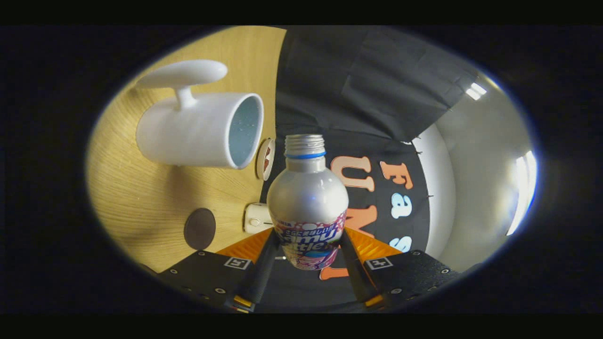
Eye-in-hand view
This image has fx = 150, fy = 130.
Question: What is the distance between the camera and the bottle at pixel column 307, row 197? Give it in cm. No need to be exact.
Answer: 10 cm

Question: How far from the camera would you say the dark round coaster at pixel column 199, row 229 is? Give it in cm. No need to be exact.
Answer: 20 cm

Question: The small white box at pixel column 257, row 218 vs the spot at pixel column 240, row 259: is the first one farther from the camera? Reply YES or NO.
Answer: YES

Question: What's the distance to the spot at pixel column 414, row 240 from the camera position? Give it in cm. No need to be exact.
Answer: 78 cm

Question: Which is farther from the spot the photo was taken from, the spot at pixel column 242, row 71 or the spot at pixel column 361, row 131?
Answer: the spot at pixel column 361, row 131

Question: Tell me which of the spot at pixel column 435, row 172 and the spot at pixel column 175, row 191 is more distant from the lens.
Answer: the spot at pixel column 435, row 172

